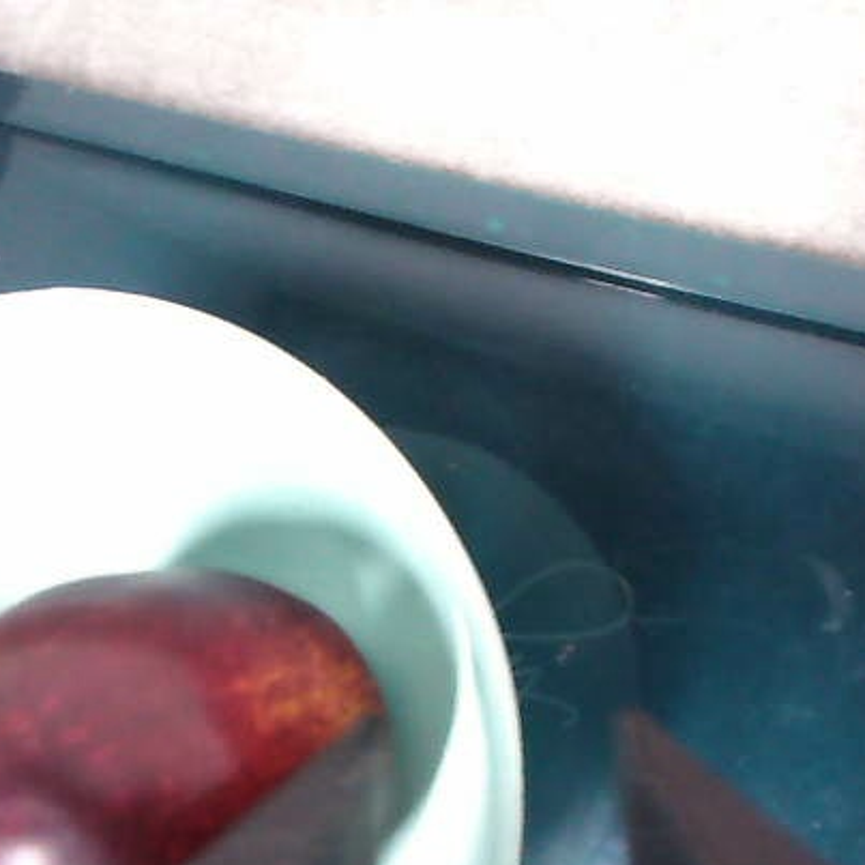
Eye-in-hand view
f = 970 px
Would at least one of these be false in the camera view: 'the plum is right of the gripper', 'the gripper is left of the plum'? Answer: Yes
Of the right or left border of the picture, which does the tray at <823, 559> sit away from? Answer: Left
